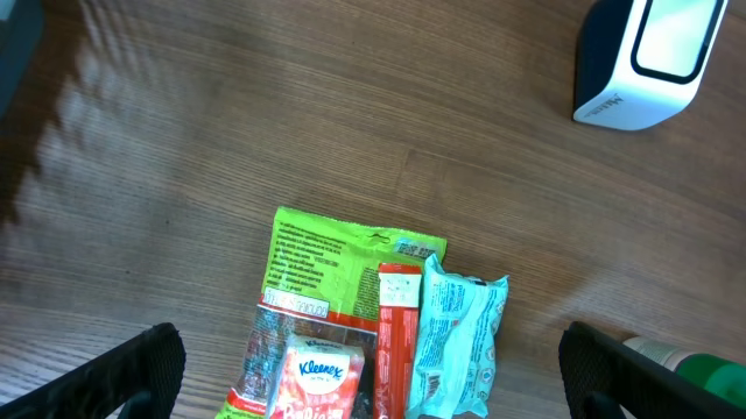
The forward distance from the fingertips along the gripper's axis to the pale teal plastic packet at (462, 300) is 6.2 in.
Compared with the fingertips, the pale teal plastic packet at (462, 300) sits off to the side by 2.7 in to the right.
The forward offset of the green packet at (328, 251) from the gripper's fingertips along the gripper's pointing direction is 6.8 in.
The TCP must translate sideways to align with the green packet at (328, 251), by 1.3 in to the left.
